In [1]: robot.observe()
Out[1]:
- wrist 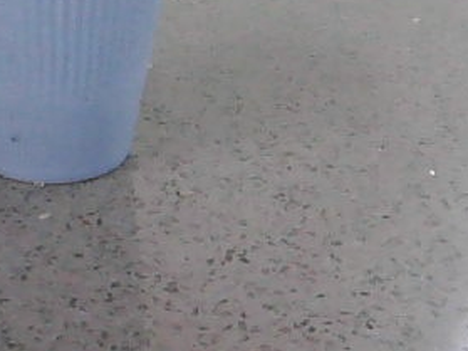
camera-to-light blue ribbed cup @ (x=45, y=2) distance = 22 cm
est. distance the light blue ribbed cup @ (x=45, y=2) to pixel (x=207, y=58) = 15 cm
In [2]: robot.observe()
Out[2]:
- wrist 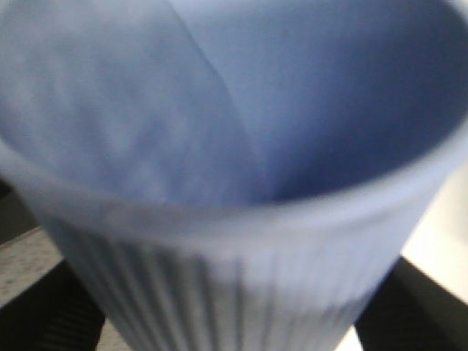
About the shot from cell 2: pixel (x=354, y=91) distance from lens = 11 cm
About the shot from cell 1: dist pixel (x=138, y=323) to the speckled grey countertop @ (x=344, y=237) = 8 cm
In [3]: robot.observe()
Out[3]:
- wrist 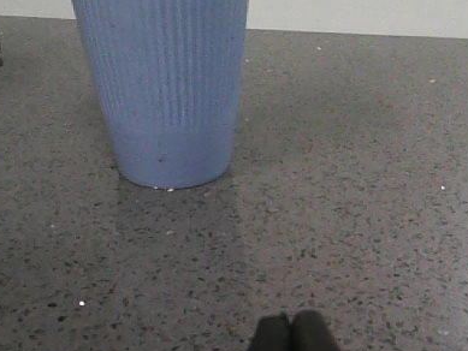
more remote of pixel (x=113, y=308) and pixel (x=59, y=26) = pixel (x=59, y=26)
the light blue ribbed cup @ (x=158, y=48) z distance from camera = 22 cm
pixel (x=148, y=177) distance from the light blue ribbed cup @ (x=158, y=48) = 7 cm
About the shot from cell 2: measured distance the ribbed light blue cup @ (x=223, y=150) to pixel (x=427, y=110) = 7 cm
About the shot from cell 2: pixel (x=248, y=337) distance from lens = 7 cm
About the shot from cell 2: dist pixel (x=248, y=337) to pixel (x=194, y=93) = 8 cm
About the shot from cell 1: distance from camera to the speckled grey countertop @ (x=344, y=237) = 25 cm
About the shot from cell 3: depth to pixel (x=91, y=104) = 39 cm
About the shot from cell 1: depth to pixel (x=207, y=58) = 37 cm
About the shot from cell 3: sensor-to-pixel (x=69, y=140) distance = 34 cm
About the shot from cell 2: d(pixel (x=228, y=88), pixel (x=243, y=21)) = 2 cm
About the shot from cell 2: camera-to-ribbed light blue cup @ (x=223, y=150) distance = 15 cm
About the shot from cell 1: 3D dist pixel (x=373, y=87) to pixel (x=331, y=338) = 17 cm
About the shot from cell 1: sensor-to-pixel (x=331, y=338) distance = 21 cm
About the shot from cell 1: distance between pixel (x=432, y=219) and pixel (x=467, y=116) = 9 cm
